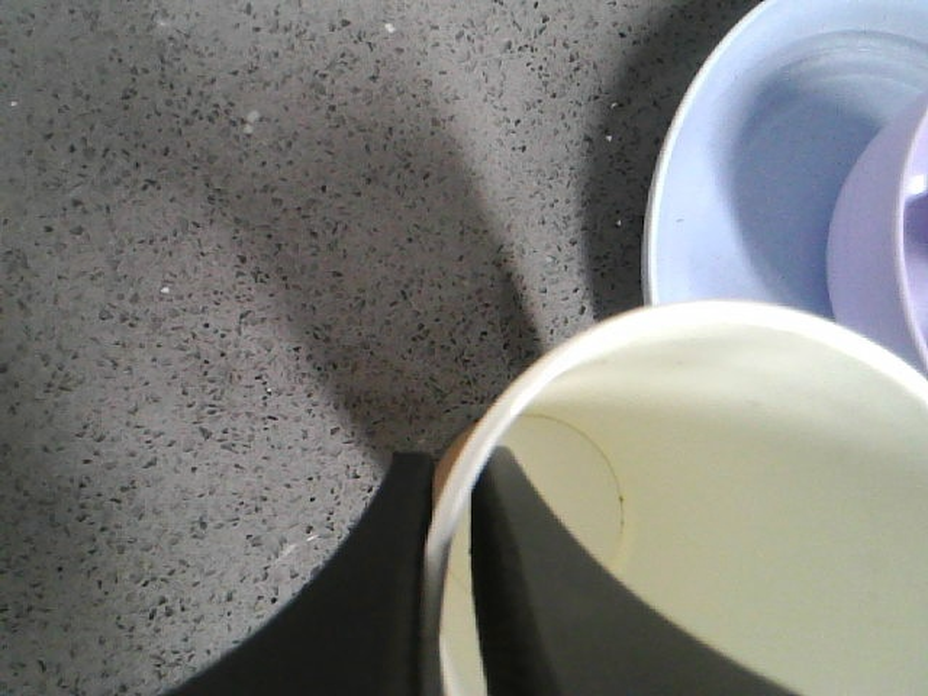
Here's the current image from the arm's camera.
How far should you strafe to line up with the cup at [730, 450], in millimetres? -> Right by 59 millimetres.
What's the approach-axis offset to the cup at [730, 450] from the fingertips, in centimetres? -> 2.8 centimetres.
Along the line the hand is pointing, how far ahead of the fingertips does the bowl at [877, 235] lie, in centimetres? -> 9.6 centimetres.
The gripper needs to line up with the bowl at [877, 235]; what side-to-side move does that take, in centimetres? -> Right by 12.3 centimetres.
